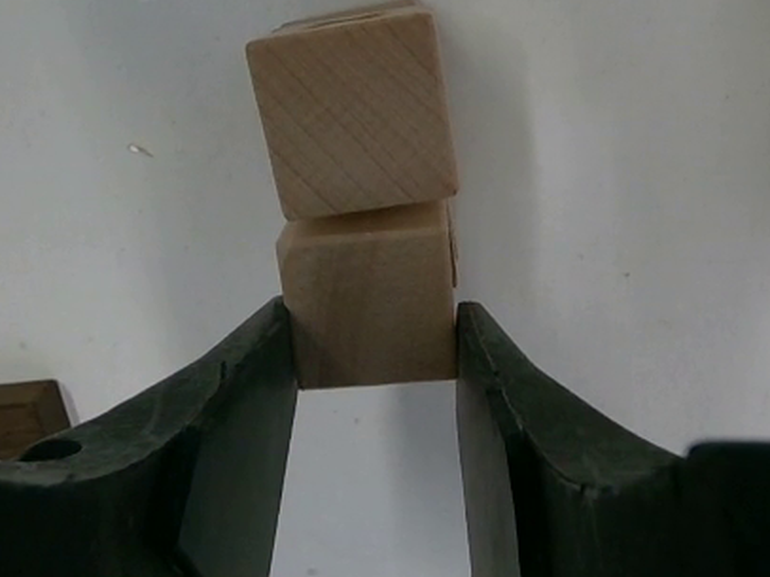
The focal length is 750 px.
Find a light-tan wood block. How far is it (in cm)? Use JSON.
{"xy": [369, 296], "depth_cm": 13.1}
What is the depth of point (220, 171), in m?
0.20
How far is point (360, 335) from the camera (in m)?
0.13
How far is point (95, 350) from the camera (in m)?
0.22
